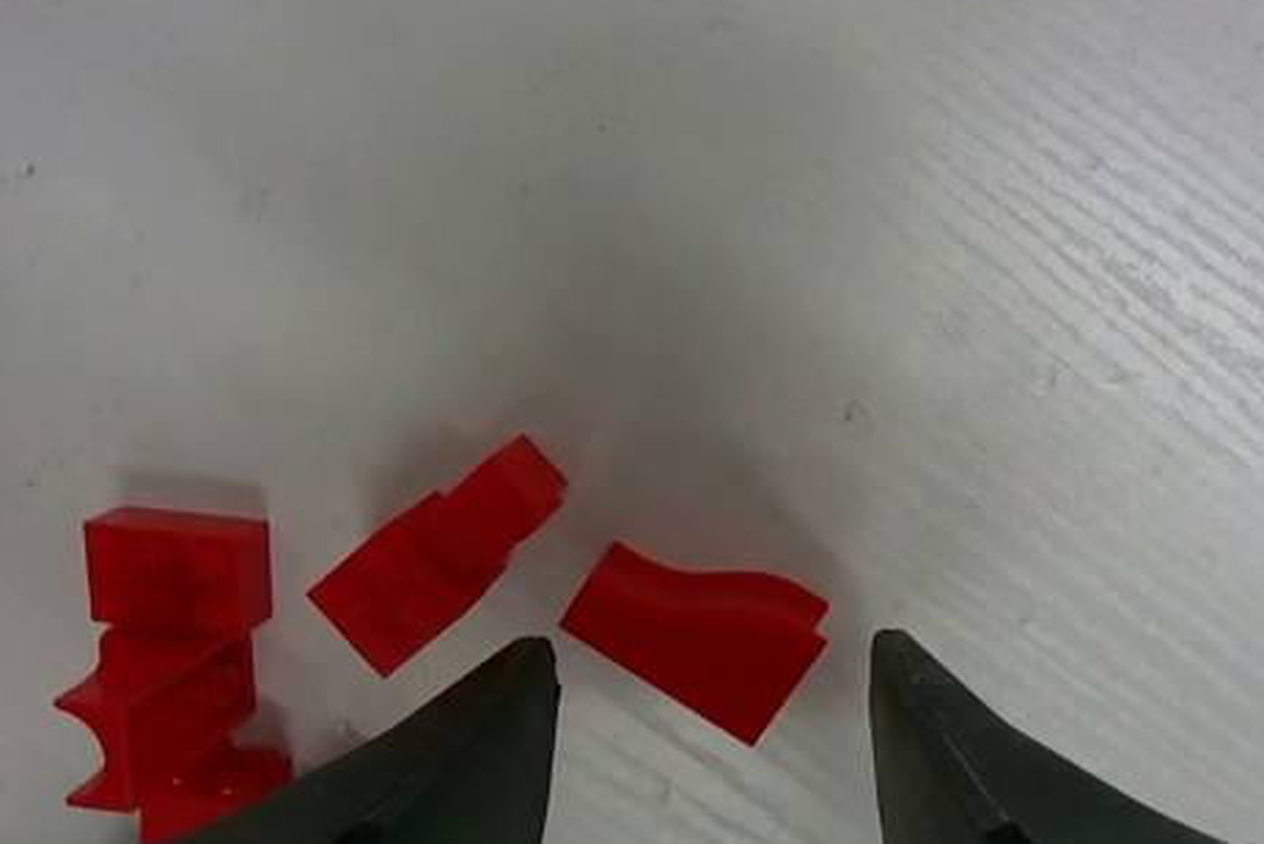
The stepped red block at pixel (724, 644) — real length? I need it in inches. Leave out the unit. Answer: 1.3
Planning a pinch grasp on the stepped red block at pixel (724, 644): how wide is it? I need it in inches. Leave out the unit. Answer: 0.8
